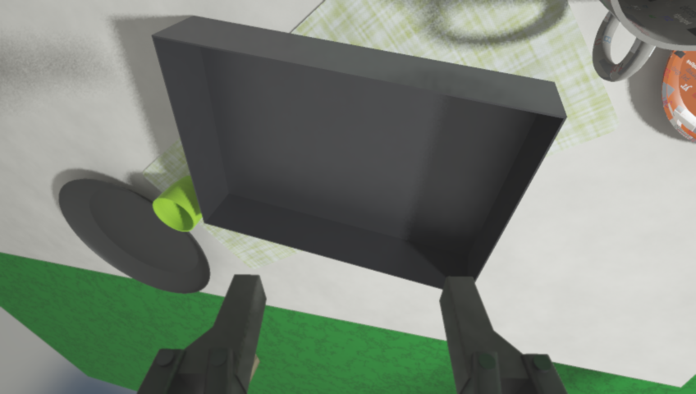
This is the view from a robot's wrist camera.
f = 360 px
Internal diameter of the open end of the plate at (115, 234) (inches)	10.6in
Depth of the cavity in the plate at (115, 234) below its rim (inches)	0.8in
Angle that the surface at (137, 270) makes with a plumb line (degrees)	60 deg
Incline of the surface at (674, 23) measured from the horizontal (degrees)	90 deg
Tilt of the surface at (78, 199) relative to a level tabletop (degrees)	27 deg
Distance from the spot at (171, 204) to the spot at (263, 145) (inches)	7.1in
